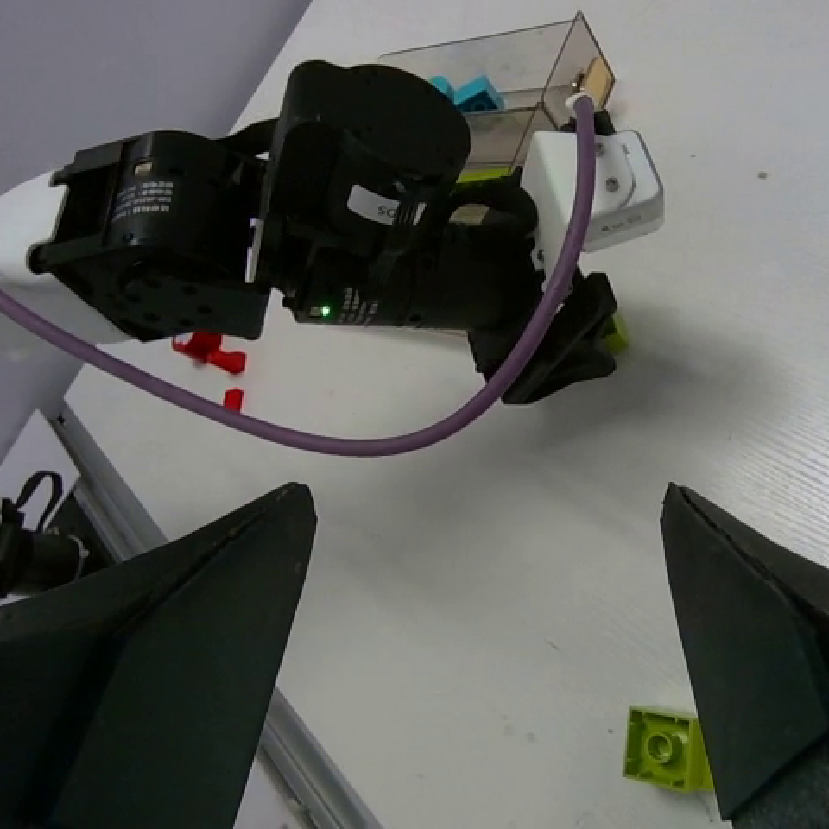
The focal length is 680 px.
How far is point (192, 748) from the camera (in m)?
0.09
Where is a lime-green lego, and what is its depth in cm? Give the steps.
Position in the image: (667, 759)
Edges: (667, 788), (675, 714)
Apparent size = sqrt((675 - 667)^2 + (788 - 714)^2) = 74 px
Real size ≈ 3.3 cm
Distance = focal length * real size / apparent size = 680 * 3.3 / 74 = 30.3 cm
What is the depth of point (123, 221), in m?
0.26
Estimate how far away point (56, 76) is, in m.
0.75
